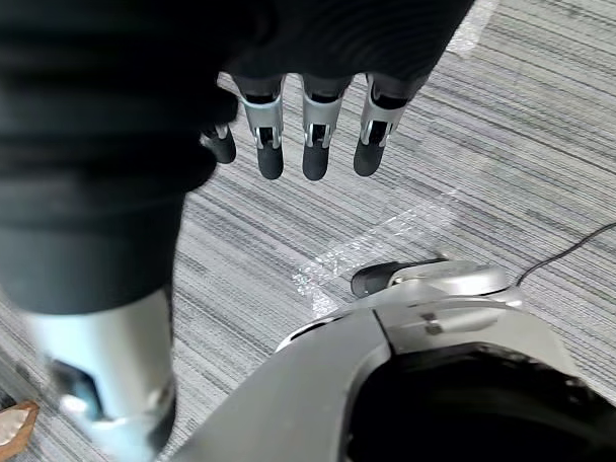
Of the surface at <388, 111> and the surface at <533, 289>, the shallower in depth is the surface at <388, 111>.
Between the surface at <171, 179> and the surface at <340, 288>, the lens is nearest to the surface at <171, 179>.
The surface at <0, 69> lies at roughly 4.1 cm from the camera.
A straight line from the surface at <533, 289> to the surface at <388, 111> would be 56.0 cm long.
